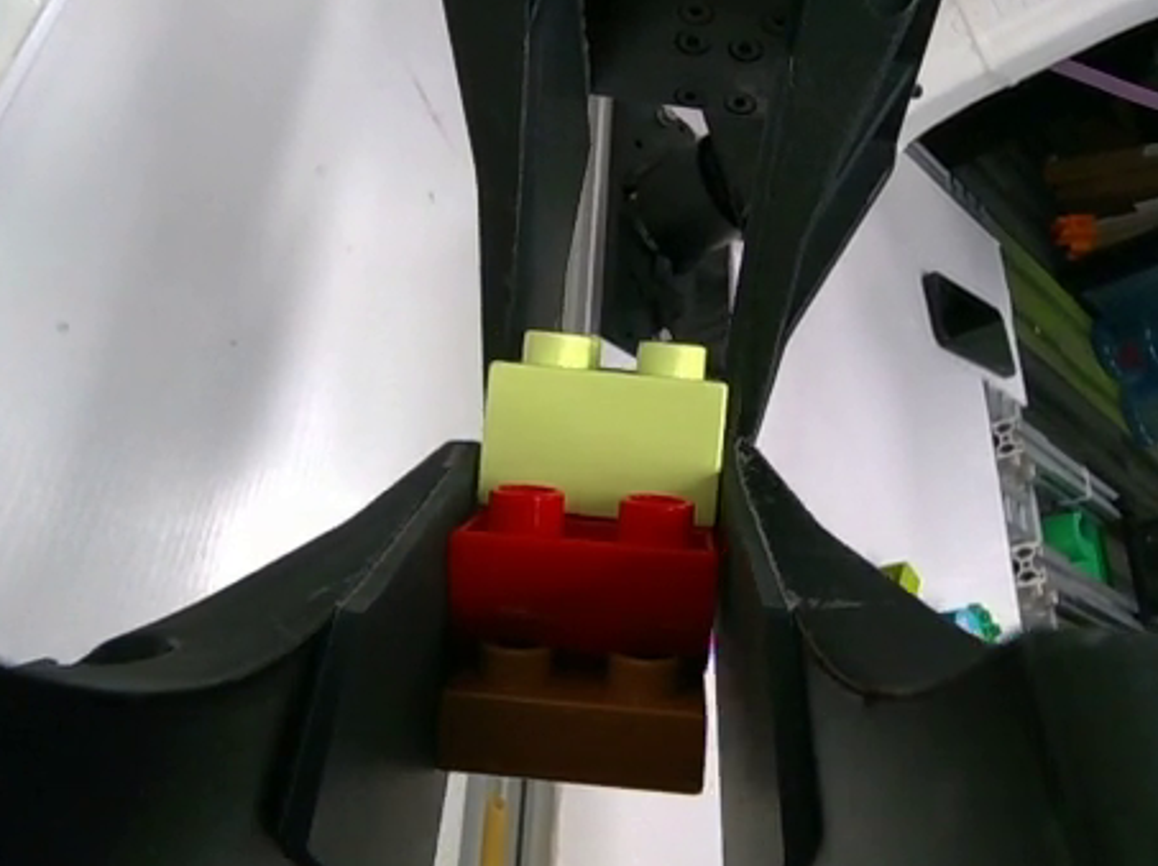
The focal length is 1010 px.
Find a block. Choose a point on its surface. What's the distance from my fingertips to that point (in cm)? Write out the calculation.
Where the fingertips would meet: pixel (580, 469), depth ≈ 14.9 cm
Block: pixel (584, 430), depth ≈ 13.4 cm
Forward = object depth - fingertip depth = 13.4 - 14.9 = -1.5 cm
Right of the fingertips ≈ 0.1 cm
Down from the fingertips ≈ -0.7 cm
Total distance = √(forward² + right² + down²) = √((-1.5)² + 0.1² + (-0.7)²) = 1.7 cm
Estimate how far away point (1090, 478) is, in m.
1.03
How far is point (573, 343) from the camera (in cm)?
13.9
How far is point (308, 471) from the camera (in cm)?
39.7
